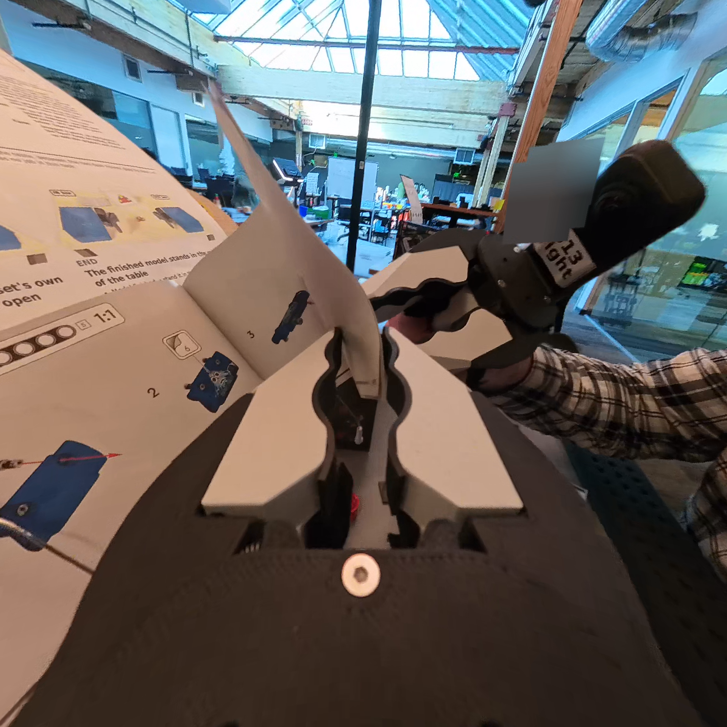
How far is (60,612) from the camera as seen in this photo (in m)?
0.11

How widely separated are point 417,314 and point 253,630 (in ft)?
0.62

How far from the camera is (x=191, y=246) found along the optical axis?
9.94 inches

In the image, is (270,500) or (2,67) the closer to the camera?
(270,500)

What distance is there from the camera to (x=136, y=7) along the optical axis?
471.6 centimetres

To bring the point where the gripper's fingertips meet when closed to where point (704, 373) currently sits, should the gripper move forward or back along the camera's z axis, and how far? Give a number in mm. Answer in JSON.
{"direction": "forward", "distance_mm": 184}

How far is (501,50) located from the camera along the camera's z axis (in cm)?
491.6

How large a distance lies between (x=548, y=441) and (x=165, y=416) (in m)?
0.56

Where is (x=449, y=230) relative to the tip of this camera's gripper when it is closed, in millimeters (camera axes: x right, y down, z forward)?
(56, -71, 46)

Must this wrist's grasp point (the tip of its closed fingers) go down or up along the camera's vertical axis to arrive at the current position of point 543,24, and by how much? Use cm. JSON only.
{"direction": "up", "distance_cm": 417.0}

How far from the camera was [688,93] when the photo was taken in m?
2.85

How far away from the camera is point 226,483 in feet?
0.22

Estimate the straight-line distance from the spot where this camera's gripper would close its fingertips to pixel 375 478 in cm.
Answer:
31.6

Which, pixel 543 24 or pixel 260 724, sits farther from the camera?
pixel 543 24

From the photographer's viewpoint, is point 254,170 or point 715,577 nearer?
point 254,170

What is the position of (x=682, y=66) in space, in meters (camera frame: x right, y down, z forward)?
(3.188, -2.965, 3.048)

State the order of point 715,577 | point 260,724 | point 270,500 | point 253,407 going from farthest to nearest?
point 715,577 → point 253,407 → point 270,500 → point 260,724

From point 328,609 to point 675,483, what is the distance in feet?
7.00

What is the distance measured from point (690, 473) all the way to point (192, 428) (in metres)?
2.26

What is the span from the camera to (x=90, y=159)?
22.5cm

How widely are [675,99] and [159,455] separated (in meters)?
5.03

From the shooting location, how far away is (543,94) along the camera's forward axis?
121.87 inches

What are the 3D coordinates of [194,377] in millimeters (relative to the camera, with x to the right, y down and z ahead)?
(-99, 8, 178)

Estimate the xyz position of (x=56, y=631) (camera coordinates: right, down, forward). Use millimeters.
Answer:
(-105, 92, 105)

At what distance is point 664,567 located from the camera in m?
0.33

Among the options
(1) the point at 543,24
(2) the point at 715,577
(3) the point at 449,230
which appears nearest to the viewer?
(3) the point at 449,230

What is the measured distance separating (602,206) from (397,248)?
2.00m
